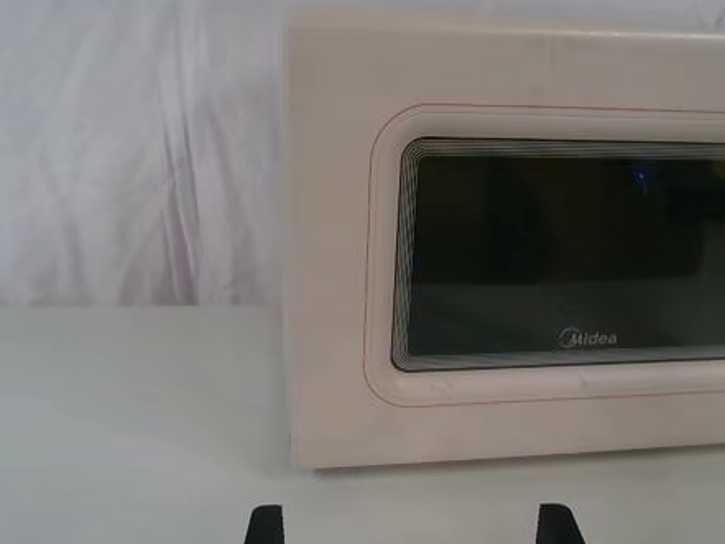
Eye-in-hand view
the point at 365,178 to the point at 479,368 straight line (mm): 128
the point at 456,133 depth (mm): 305
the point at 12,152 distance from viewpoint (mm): 633
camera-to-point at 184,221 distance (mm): 672
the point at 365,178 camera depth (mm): 306
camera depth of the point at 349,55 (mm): 285
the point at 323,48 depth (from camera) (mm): 283
